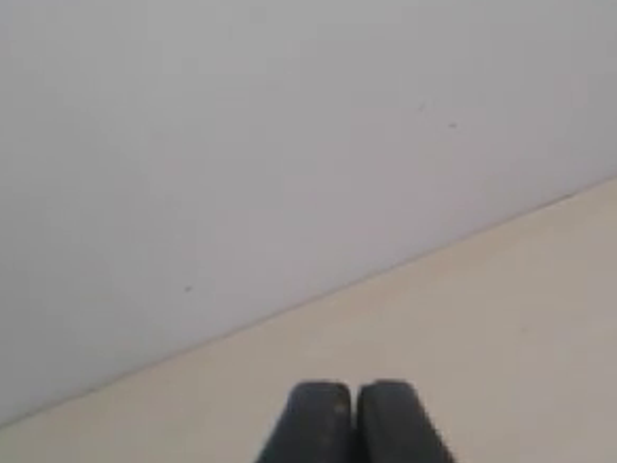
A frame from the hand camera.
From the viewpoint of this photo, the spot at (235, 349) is 69.4 centimetres away.
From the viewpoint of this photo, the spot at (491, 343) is 57.6 centimetres away.
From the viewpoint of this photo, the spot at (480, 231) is 69.0 centimetres away.
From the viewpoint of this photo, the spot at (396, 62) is 62.9 centimetres away.
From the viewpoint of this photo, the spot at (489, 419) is 52.1 centimetres away.
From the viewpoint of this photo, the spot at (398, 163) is 66.1 centimetres away.
